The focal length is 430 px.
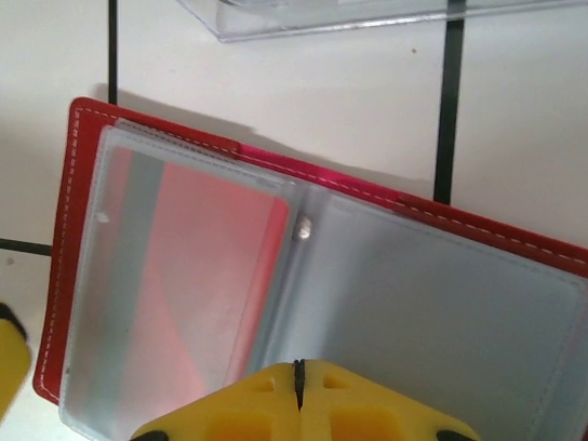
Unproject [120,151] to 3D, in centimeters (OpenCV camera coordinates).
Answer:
(-4.8, -1.9, 11.7)

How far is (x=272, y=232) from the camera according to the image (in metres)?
0.103

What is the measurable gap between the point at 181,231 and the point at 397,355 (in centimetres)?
6.3

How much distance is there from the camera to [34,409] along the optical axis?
0.159 metres

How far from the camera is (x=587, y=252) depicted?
8.5 cm

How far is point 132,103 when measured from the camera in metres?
0.130

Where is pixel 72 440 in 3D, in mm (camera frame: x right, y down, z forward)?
(-80, 80, 152)

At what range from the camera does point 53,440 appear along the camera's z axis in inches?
6.13

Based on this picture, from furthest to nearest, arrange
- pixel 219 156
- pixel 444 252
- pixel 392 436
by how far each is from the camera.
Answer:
pixel 219 156, pixel 444 252, pixel 392 436

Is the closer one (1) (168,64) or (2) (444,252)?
(2) (444,252)

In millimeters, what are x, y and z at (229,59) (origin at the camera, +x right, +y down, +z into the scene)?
(-17, -44, 116)

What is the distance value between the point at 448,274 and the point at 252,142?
0.060 metres

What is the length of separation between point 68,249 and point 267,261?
7.8 centimetres

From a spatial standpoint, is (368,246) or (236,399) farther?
(368,246)

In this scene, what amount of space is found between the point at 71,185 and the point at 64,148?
0.67 inches

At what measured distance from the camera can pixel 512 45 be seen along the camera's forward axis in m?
0.090

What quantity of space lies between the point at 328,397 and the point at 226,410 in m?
0.017

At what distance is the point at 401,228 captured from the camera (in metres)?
0.091

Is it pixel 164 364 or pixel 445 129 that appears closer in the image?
pixel 445 129

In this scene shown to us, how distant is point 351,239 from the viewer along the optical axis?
95mm

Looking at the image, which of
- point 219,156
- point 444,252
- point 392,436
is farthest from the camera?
point 219,156

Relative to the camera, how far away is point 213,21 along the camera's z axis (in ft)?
0.383

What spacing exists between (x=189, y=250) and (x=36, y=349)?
0.295ft
